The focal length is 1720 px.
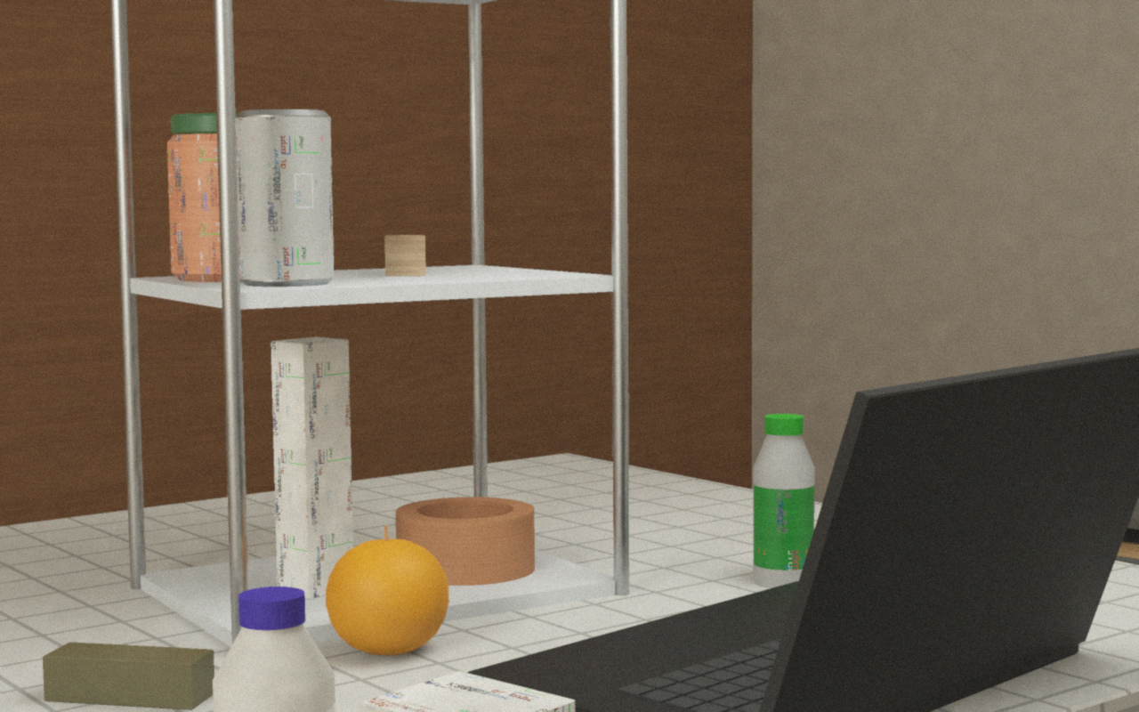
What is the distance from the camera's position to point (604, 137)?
491.5 centimetres

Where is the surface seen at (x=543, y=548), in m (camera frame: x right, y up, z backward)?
(-0.023, -0.166, -1.483)

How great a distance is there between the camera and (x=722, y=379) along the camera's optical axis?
5.35 metres

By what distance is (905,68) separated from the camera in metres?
4.96

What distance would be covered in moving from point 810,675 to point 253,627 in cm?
30.0

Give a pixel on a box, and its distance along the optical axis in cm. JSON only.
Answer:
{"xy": [311, 459], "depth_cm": 125.4}

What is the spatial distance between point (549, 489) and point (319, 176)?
64.8 cm

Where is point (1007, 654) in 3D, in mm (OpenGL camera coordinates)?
(271, -185, -1065)

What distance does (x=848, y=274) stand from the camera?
16.919 feet

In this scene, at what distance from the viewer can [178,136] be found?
4.133 feet

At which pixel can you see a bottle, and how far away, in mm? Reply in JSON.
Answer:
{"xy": [782, 502], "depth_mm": 1321}

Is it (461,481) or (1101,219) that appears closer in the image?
(461,481)

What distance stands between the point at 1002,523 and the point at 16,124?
3.09 metres

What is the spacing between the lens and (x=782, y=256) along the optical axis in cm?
532.9

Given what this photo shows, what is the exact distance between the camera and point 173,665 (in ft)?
3.39

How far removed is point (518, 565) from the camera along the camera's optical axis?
1320 mm

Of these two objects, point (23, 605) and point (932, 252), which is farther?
point (932, 252)

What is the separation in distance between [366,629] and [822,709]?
1.089 feet

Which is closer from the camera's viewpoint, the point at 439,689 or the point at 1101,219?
the point at 439,689
